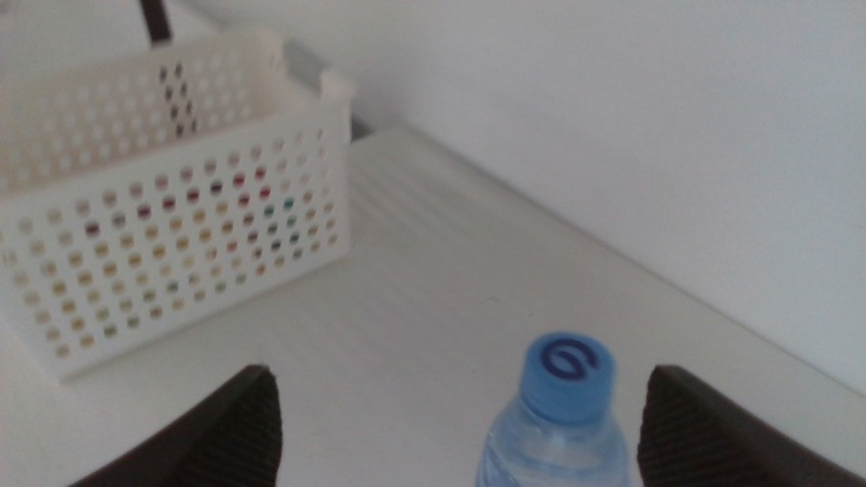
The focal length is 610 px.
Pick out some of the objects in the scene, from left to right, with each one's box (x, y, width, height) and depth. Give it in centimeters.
1. white plastic basket: [0, 30, 353, 347]; 36.9 cm
2. blue plastic bottle: [476, 333, 153, 154]; 20.3 cm

